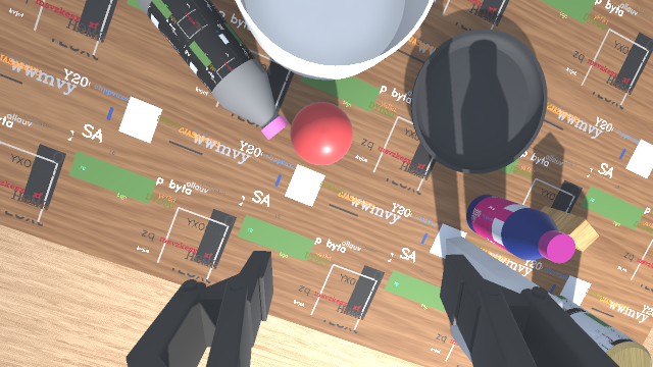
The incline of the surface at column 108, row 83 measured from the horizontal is 0 deg.
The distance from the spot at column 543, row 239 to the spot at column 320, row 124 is 252 mm.
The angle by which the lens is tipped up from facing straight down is 11 deg.
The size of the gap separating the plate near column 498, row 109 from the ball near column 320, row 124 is 81 mm.
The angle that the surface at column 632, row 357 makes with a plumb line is 90 deg.
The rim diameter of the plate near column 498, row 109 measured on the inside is 166 mm.
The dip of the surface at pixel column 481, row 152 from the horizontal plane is 0 deg.
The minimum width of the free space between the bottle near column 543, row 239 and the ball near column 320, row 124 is 189 mm.
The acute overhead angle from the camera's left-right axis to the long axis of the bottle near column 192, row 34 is 52 deg.
